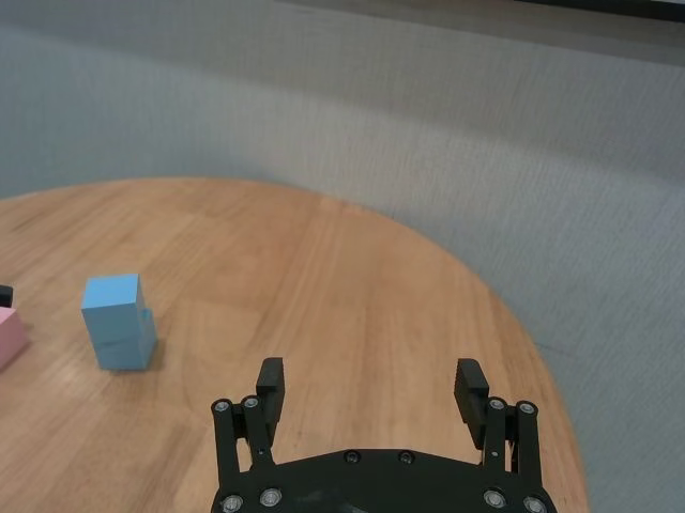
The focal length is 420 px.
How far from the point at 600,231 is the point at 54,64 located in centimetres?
77.3

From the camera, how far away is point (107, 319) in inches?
10.15

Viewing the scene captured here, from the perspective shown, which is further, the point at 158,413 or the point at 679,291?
the point at 679,291

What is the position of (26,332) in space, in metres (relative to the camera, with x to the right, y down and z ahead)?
(-0.229, 0.054, 0.303)

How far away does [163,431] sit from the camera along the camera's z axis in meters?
0.252

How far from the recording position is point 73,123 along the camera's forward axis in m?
0.672

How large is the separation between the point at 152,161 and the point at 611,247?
62.2 cm

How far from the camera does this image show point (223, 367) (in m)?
0.298

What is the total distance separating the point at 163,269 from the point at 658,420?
1.941 ft

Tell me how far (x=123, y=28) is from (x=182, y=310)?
432mm

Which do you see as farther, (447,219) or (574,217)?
(447,219)

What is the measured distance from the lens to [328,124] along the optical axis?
0.498 metres

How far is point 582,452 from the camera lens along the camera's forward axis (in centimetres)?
57.5

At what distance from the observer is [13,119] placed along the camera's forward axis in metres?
0.725

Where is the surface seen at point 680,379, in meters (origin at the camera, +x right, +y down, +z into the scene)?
(0.382, 0.137, 0.474)

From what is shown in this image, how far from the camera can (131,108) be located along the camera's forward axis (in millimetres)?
609

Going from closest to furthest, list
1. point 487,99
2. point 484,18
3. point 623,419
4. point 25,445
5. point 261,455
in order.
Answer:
point 261,455
point 25,445
point 484,18
point 487,99
point 623,419

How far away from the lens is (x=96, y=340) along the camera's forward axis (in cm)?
26.7

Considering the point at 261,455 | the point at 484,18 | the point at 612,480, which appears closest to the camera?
the point at 261,455

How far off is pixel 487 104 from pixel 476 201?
0.104 m

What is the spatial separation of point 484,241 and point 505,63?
189 mm

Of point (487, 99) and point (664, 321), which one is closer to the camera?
point (487, 99)

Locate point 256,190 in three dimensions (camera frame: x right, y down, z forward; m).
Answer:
(-0.109, -0.086, 0.534)
